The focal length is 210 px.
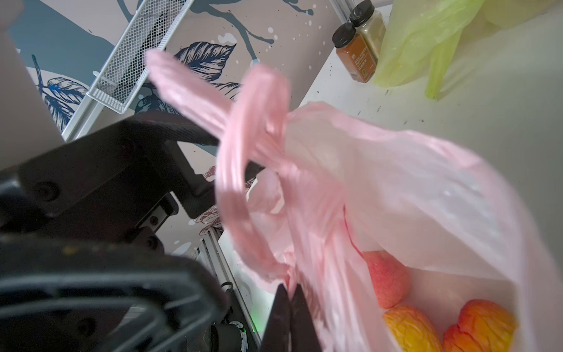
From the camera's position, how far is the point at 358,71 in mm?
428

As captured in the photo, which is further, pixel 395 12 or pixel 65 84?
pixel 65 84

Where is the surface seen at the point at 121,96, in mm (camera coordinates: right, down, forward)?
(-289, -134, 387)

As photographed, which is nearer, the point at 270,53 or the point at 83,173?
the point at 83,173

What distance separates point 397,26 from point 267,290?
0.353 m

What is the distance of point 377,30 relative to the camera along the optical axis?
0.391m

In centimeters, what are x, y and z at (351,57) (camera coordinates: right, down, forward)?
(13.7, -21.6, 40.6)

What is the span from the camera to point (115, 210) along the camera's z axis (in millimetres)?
107

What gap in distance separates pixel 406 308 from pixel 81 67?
62.7 cm

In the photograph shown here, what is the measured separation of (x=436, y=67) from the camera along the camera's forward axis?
11.34 inches

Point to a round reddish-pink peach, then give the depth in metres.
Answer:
(388, 278), 0.241 metres

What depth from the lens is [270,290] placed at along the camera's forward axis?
10.4 centimetres

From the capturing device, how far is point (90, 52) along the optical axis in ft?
1.314

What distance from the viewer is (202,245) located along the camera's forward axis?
64.3 cm

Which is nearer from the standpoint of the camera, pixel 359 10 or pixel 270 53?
pixel 359 10

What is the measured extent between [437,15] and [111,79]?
1.670ft

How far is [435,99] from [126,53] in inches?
21.28

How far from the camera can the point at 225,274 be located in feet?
1.703
